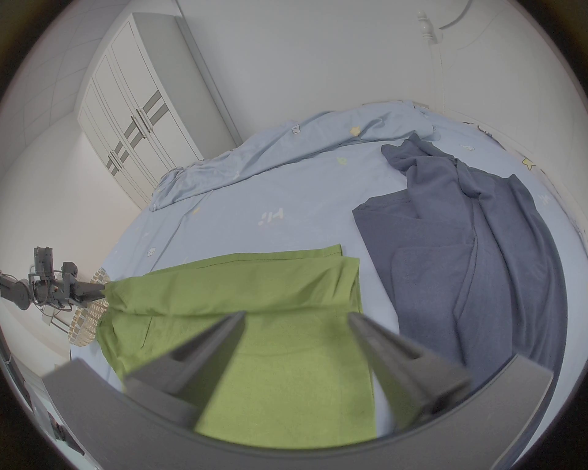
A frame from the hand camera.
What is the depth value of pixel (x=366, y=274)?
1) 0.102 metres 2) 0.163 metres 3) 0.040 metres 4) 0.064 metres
2) 0.163 metres
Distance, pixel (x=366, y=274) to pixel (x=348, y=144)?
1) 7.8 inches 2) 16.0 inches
2) 16.0 inches
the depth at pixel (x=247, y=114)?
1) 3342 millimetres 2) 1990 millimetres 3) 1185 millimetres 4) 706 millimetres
3) 1185 millimetres
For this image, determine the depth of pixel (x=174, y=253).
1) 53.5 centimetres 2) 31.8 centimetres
2) 31.8 centimetres
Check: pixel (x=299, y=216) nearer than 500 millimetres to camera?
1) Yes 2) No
1) Yes
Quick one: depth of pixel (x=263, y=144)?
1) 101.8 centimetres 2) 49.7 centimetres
2) 49.7 centimetres
